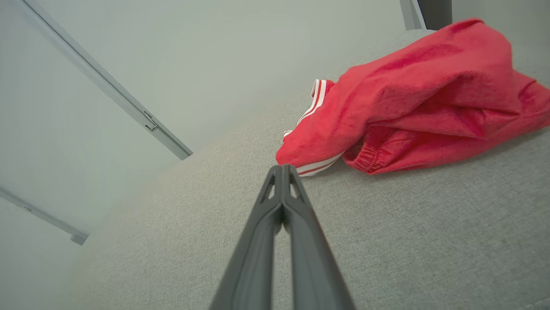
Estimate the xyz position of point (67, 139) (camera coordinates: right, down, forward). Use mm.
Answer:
(-850, -60, 842)

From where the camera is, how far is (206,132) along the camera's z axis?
85.1cm

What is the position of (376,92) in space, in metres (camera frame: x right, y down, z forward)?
(0.084, -0.051, 0.176)

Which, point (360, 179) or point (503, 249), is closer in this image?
point (503, 249)

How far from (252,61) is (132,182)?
0.801 meters

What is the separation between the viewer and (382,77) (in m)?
0.182

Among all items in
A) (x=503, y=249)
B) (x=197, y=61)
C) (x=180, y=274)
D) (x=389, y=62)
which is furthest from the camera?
(x=197, y=61)

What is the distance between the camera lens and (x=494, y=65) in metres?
0.136

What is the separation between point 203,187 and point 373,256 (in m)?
0.278

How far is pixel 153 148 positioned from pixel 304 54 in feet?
2.339

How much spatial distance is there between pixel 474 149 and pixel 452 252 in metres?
0.082

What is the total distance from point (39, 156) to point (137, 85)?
2.005 feet

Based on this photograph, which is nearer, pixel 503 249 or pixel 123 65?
pixel 503 249

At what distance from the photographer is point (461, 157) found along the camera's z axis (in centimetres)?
17.0

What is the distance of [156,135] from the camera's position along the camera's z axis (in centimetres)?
84.6

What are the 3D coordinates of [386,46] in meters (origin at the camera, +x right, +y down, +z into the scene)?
(0.200, -0.193, 0.376)

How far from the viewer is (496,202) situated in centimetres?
14.8

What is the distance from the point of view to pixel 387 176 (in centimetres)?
20.3

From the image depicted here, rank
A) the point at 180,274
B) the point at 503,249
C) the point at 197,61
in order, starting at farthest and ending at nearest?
1. the point at 197,61
2. the point at 180,274
3. the point at 503,249

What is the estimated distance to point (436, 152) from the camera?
0.177 m

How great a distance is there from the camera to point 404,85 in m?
0.162

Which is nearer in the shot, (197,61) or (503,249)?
(503,249)

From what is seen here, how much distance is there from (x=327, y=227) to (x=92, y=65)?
87.8 centimetres
